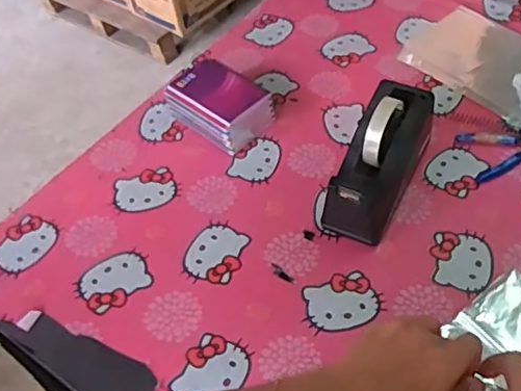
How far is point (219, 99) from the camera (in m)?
0.827
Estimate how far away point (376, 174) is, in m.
0.708
